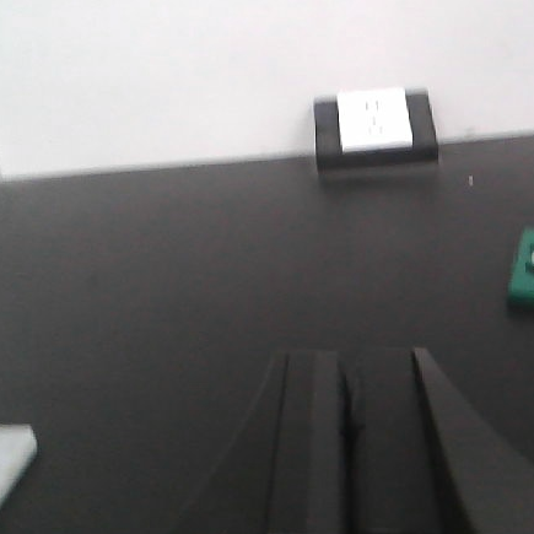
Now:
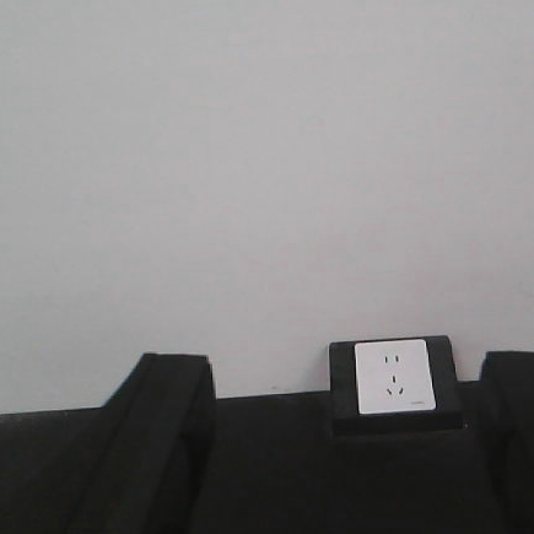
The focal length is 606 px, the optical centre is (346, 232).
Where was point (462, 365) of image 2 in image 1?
[439, 122]
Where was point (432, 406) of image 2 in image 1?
[409, 143]
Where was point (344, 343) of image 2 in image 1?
[327, 98]
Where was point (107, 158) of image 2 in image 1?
out of view
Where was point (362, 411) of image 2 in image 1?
[345, 149]
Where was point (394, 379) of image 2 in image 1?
[374, 121]
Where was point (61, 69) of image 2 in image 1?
out of view
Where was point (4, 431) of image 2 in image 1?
[11, 187]
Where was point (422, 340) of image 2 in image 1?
[402, 89]
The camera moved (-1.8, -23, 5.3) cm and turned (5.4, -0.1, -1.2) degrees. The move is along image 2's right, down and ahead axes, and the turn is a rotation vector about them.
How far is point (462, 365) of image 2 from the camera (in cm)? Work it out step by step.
Same point in image 1: (439, 122)
Lens distortion: small
Without the rotation = (439, 122) rotated by (-5.4, 0.1, 1.2) degrees = (441, 182)
Shift in y = 182 - 365 = -183 px
Pixels from centre = 182 - 232 = -50 px
Depth = (focal length * move down - pixels from centre * move ahead) / shift = (606 * (-23) - (-50) * 5.3) / (-183) = (-13938 - (-265)) / (-183) = -13673 / (-183) = 74.7 cm
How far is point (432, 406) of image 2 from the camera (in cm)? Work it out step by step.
Same point in image 1: (409, 143)
Lens distortion: small
Without the rotation = (409, 143) rotated by (-5.4, 0.1, 1.2) degrees = (411, 202)
Shift in y = 202 - 406 = -204 px
Pixels from centre = 202 - 232 = -30 px
Depth = (focal length * move down - pixels from centre * move ahead) / shift = (606 * (-23) - (-30) * 5.3) / (-204) = (-13938 - (-159)) / (-204) = -13779 / (-204) = 67.5 cm
